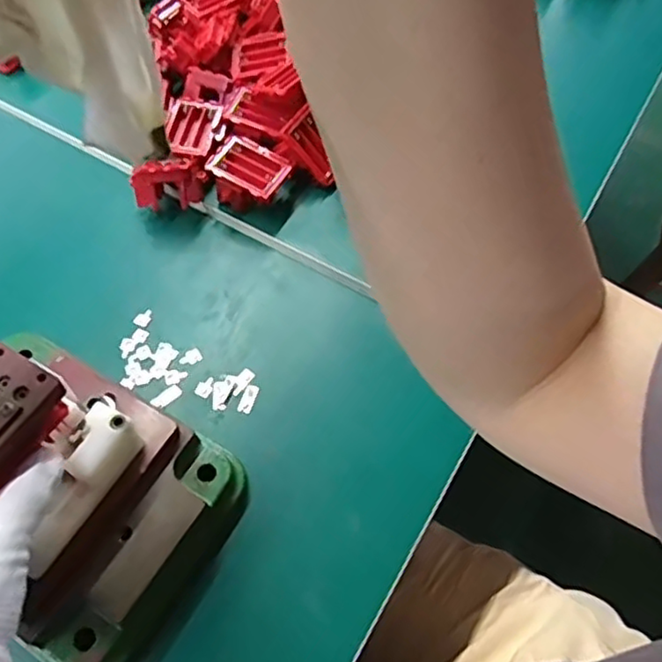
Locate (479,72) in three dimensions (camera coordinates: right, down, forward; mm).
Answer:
(34, -60, 147)

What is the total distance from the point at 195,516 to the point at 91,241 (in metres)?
0.289

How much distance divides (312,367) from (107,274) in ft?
0.691

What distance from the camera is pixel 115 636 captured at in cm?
37.5

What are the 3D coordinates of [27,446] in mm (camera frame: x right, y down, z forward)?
(-158, 60, 329)

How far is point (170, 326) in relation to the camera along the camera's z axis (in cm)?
52.5

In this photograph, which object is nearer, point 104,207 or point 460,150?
point 460,150

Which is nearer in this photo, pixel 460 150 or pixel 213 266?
pixel 460 150

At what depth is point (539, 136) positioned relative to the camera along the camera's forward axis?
169 mm

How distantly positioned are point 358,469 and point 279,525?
0.218ft

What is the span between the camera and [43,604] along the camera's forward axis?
14.43 inches

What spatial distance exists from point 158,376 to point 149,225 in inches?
6.37

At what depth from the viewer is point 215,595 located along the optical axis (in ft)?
1.395

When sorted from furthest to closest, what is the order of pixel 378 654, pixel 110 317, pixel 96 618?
pixel 110 317 > pixel 378 654 > pixel 96 618

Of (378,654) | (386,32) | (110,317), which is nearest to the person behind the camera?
(386,32)

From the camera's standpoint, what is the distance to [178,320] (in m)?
0.530

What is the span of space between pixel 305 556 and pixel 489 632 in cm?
18.3

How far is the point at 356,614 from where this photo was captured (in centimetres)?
41.3

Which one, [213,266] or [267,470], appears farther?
[213,266]

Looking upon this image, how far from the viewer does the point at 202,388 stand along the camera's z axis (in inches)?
19.34

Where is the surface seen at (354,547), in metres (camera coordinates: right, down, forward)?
(0.016, 0.145, 0.425)

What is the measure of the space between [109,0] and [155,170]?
0.386 m

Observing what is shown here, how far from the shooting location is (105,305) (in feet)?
1.790
